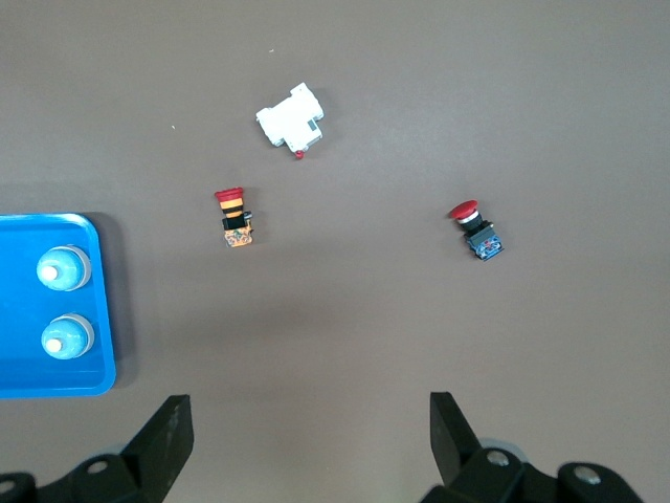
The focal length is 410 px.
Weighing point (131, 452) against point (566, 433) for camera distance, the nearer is point (131, 452).
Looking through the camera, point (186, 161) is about 55.5 cm away.
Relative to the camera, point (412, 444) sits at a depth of 61.7 cm.
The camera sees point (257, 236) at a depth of 57.0 cm.
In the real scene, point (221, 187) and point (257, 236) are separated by 8.3 cm, point to point.
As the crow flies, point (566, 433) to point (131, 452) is 67.7 cm.
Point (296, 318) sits 58.7 cm from the camera.
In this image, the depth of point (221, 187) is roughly 55.9 cm.
